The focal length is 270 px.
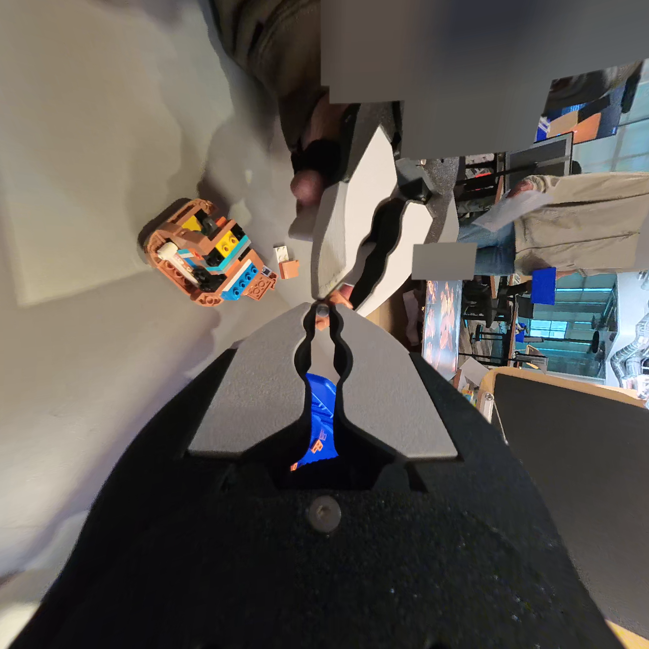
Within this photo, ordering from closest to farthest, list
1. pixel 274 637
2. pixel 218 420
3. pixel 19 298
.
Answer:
pixel 274 637 → pixel 218 420 → pixel 19 298

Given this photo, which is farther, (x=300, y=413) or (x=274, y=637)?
(x=300, y=413)

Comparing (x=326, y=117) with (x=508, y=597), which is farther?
(x=326, y=117)

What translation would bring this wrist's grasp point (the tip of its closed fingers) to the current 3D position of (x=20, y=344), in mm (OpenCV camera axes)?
(-163, 20, 2)

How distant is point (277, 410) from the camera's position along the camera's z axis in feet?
0.241

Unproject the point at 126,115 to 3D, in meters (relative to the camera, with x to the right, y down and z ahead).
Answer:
(-0.127, -0.134, 0.175)

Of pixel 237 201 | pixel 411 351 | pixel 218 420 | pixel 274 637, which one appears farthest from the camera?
pixel 411 351

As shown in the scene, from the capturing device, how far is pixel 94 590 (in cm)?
4.1

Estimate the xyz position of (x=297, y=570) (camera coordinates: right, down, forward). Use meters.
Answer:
(-0.004, 0.039, 0.043)

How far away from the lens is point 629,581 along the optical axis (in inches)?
13.49

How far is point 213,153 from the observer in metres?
0.222

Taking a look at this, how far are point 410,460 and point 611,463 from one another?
1.820 feet

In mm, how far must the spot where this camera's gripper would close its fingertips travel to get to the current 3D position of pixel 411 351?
471

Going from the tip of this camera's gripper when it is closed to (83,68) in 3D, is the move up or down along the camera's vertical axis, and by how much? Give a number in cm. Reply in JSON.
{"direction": "up", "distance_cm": 14.0}

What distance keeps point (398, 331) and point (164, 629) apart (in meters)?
0.520

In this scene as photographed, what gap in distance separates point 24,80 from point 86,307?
0.119 m

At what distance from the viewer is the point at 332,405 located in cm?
22.5

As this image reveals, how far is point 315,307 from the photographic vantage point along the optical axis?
0.136m

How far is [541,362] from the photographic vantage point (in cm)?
352.9

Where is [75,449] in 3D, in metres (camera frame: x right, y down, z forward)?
(-0.153, 0.077, 0.168)

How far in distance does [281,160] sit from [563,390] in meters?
0.558

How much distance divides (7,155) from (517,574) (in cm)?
24.8

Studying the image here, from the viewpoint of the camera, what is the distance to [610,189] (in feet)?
3.946

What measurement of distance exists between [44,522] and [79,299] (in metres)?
0.131

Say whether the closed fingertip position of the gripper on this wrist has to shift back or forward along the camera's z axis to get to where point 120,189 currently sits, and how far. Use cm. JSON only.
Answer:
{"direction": "forward", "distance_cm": 3.1}

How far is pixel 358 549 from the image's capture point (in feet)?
0.149

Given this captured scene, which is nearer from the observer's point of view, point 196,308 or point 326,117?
point 326,117
